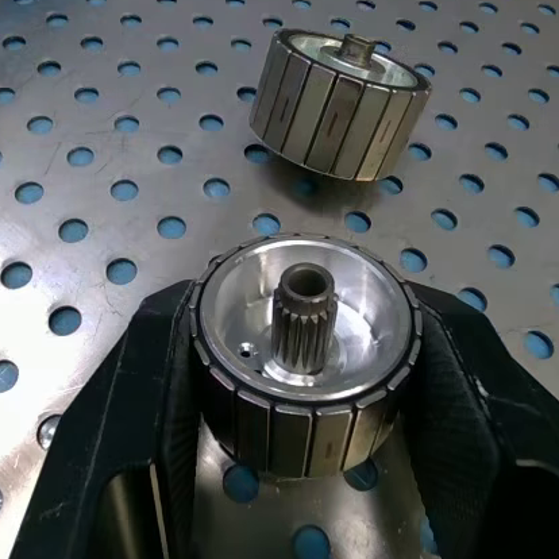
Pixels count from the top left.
the metal roller seen at [336, 107] physical width = 1.4 inches.
